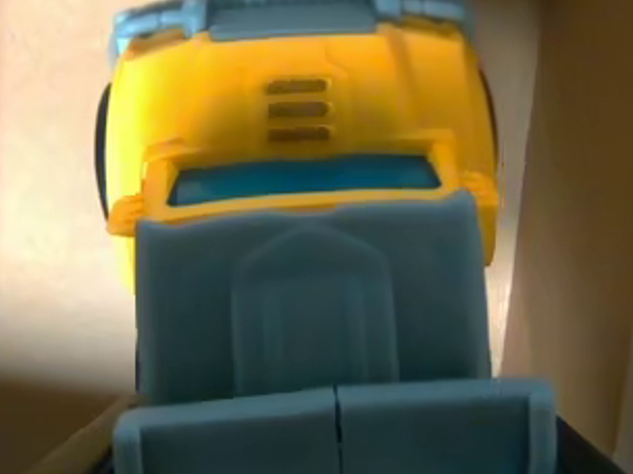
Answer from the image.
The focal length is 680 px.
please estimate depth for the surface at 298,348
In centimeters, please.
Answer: Around 7.4 centimeters.
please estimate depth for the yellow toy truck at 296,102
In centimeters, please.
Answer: Around 8.5 centimeters.
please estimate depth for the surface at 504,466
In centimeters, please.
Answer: Around 7.0 centimeters.
